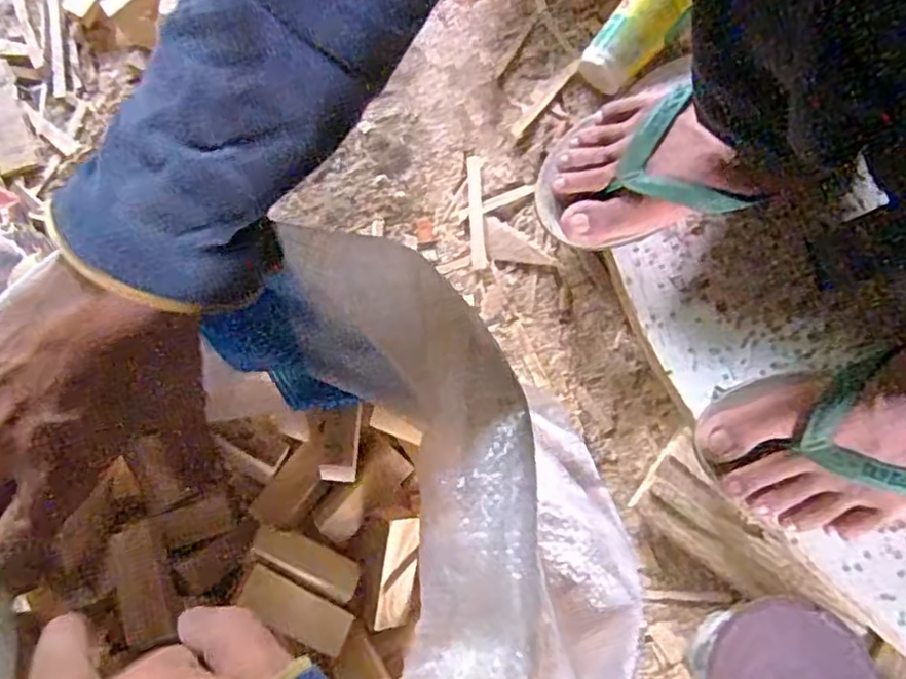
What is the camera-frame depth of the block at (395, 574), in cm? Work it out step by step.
Edge pixels: (407, 517), (388, 631)
Actual span across the line of sight ≈ 5.4 cm
Apparent span = √((407 − 388)² + (631 − 517)²) = 116 px
Focal length ≈ 680 px
Depth = focal length × actual span / apparent span = 680 × 5.4 / 116 = 31.7 cm
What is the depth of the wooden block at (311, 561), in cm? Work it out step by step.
Edge pixels: (254, 535), (358, 588)
Actual span across the line of sight ≈ 5.4 cm
Apparent span = √((358 − 254)² + (588 − 535)²) = 117 px
Depth = focal length × actual span / apparent span = 680 × 5.4 / 117 = 31.4 cm
